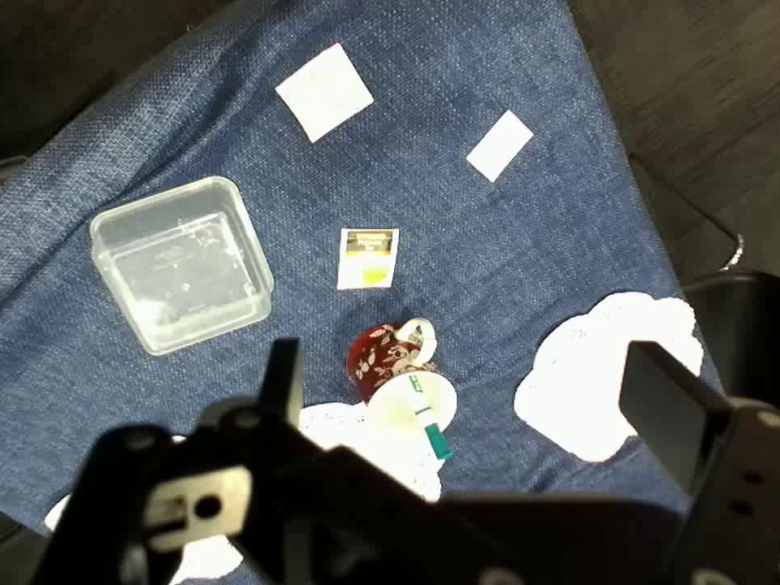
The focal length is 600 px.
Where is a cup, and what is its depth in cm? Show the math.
Location: (405, 392)
Endpoints: (368, 406), (447, 379)
Size in pixels = sqrt((447 - 368)^2 + (406 - 379)^2) = 83 px
Real size ≈ 8.1 cm
Depth = focal length * real size / size in pixels = 600 * 8.1 / 83 = 58.6 cm
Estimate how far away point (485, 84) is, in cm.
53.5
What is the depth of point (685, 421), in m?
0.130
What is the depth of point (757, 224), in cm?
157.0
